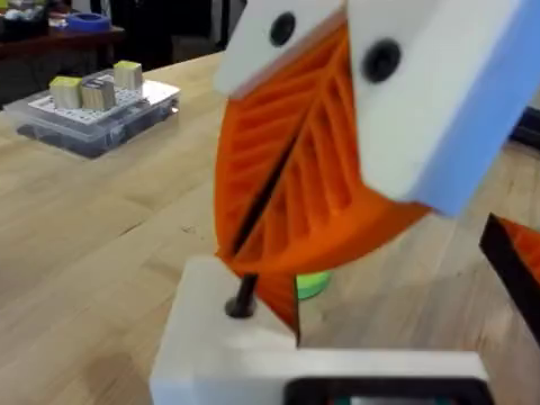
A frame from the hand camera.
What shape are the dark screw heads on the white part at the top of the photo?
Round

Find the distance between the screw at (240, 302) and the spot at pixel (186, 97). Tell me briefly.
Roughly 62.3 cm.

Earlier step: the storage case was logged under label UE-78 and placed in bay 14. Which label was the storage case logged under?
UE-78

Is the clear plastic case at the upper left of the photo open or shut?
Shut

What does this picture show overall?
A close-up of a robotic gripper with a ribbed orange finger and white parts above a light wooden table, with a plastic case and small blocks in the background.

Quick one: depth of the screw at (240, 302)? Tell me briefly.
Roughly 12.5 cm.

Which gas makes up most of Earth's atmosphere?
Nitrogen

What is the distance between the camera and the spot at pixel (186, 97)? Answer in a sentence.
The spot at pixel (186, 97) sits about 69.8 cm away.

